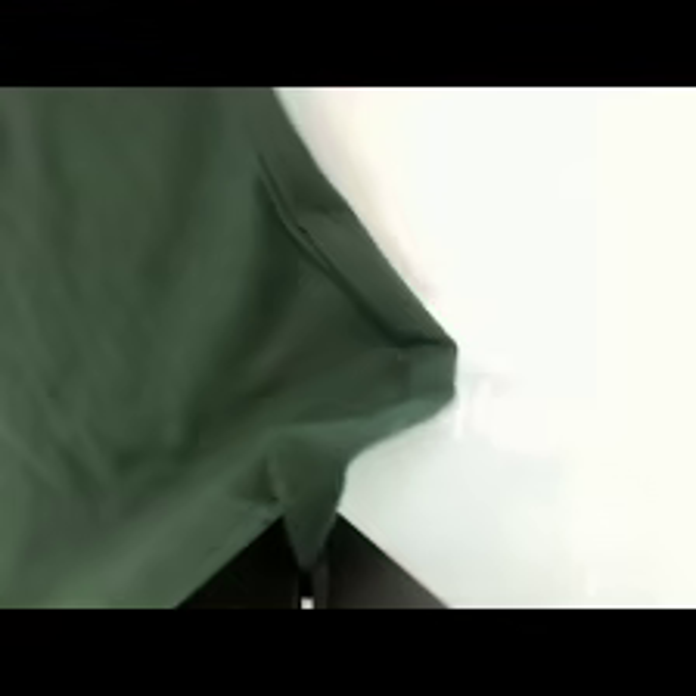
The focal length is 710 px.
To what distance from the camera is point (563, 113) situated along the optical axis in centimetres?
17.8

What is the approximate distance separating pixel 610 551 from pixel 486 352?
8.0 centimetres

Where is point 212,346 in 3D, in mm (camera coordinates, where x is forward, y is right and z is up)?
(243, -30, 14)

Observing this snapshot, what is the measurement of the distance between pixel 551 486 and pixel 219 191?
0.142 meters

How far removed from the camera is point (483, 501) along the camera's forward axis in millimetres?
243

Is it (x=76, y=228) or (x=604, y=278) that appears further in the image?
(x=76, y=228)

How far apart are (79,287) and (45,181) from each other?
0.036 metres

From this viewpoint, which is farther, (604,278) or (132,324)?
(132,324)

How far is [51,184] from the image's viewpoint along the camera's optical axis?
0.780 ft

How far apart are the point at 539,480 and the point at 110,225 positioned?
16.4 centimetres

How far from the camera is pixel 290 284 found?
0.231 meters

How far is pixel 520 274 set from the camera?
7.93 inches

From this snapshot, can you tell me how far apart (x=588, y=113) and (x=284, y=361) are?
116 millimetres

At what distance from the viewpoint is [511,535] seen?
0.805 ft

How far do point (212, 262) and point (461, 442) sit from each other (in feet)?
0.330

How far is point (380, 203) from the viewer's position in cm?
20.6

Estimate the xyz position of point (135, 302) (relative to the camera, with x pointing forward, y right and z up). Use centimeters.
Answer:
(24.7, -5.8, 2.9)

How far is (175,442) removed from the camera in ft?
0.868

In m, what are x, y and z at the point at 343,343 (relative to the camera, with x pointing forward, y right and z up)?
(0.233, 0.014, 0.015)

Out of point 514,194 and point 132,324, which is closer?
point 514,194

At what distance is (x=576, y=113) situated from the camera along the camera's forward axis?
0.177m
